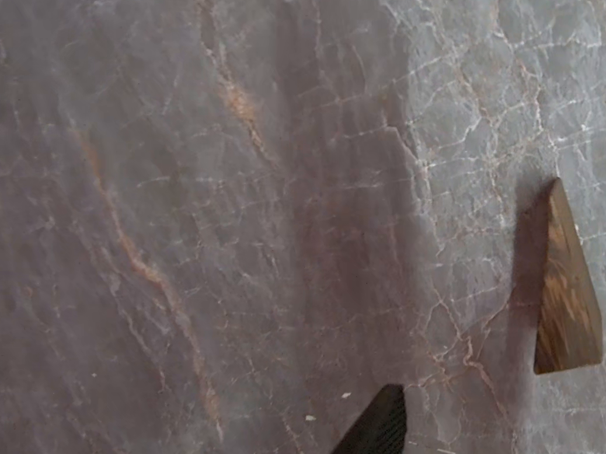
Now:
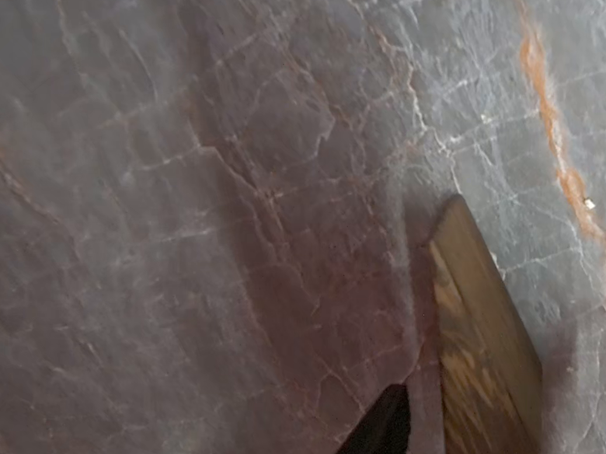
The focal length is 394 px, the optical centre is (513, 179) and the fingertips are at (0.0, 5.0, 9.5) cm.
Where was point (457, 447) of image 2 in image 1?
[544, 348]
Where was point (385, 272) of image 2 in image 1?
[495, 229]
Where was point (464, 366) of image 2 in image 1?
[559, 286]
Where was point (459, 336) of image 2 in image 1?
[559, 263]
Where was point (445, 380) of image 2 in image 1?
[544, 294]
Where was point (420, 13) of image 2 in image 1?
[550, 54]
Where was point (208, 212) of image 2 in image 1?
[380, 171]
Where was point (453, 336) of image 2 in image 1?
[555, 263]
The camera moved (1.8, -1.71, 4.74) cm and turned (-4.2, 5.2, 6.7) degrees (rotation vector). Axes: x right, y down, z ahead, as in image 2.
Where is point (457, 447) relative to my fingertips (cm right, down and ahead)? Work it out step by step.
In image 1: (544, 348)
Lens distortion: small
Corrected for the turn = (544, 348) rotated by (4.2, -5.2, -6.7) degrees = (525, 312)
Shift in y = 312 - 447 = -135 px
Pixels from centre = 312 - 179 = 133 px
Depth = (focal length × move down - pixels from centre × move ahead) / shift = (394 × (-1.71) - 133 × 4.74) / (-135) = (-673.74 - 630.42) / (-135) = -1304.16 / (-135) = 9.7 cm
Right of the camera ≈ -1.4 cm
Down from the camera ≈ 6.1 cm
From the fingertips = (right, down, depth) - fingertips = (-1.4, 6.1, 9.7) - (0.0, 5.0, 9.5) = (-1.4, 1.1, 0.2) cm
Between the fingers? maybe
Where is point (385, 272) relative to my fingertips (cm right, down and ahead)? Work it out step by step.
In image 1: (495, 229)
Lens distortion: small
Corrected for the turn = (495, 229) rotated by (4.2, -5.2, -6.7) degrees = (464, 204)
Shift in x = 464 - 385 = 79 px
Pixels from centre = 464 - 513 = -49 px
Depth = (focal length × move right - pixels from centre × move ahead) / shift = (394 × 1.8 - (-49) × 4.74) / 79 = (709.2 - (-232.26)) / 79 = 941.46 / 79 = 11.9 cm
Right of the camera ≈ -3.9 cm
Down from the camera ≈ 2.6 cm
From the fingertips = (right, down, depth) - fingertips = (-3.9, 2.6, 11.9) - (0.0, 5.0, 9.5) = (-3.9, -2.4, 2.4) cm
Between the fingers? no
